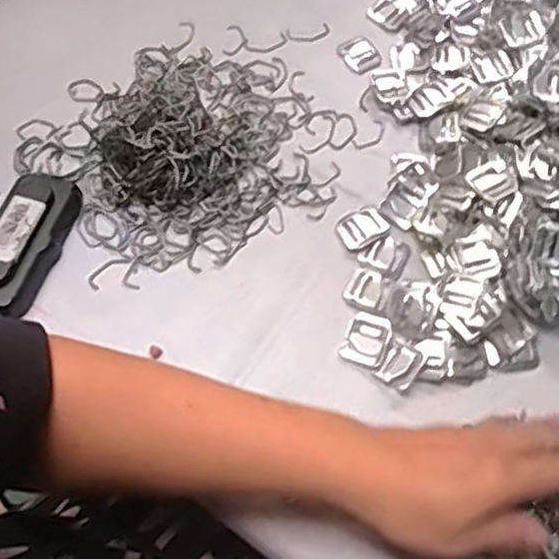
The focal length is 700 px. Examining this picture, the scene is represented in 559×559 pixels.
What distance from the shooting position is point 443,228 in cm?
51.5

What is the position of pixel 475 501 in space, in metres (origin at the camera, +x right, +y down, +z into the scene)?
(0.103, 0.115, 0.374)

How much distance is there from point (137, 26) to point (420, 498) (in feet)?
1.480

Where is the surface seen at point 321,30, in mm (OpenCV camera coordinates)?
(37, -226, 609)

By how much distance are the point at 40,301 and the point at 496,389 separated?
12.77 inches

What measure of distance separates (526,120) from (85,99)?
0.362 m

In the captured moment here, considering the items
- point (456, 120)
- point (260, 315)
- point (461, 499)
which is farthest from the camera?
point (456, 120)

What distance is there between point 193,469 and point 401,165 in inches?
11.52

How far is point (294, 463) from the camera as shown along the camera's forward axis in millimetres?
377

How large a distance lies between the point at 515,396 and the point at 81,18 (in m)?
0.472

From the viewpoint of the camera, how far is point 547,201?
501 mm

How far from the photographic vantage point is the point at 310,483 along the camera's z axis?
37.7 centimetres

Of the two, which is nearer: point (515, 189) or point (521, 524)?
point (521, 524)

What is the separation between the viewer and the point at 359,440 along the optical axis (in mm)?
393

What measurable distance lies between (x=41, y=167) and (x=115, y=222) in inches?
3.13

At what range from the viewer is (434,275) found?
1.655ft

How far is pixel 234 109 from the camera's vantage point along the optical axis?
571 mm

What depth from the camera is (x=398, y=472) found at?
37.9cm

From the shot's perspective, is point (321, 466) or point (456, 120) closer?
point (321, 466)

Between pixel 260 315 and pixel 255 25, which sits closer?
pixel 260 315

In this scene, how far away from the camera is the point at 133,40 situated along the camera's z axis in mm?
595

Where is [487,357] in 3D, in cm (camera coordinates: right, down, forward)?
(14.4, 5.3, 48.3)

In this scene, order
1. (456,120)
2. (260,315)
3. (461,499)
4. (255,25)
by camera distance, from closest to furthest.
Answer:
(461,499) < (260,315) < (456,120) < (255,25)
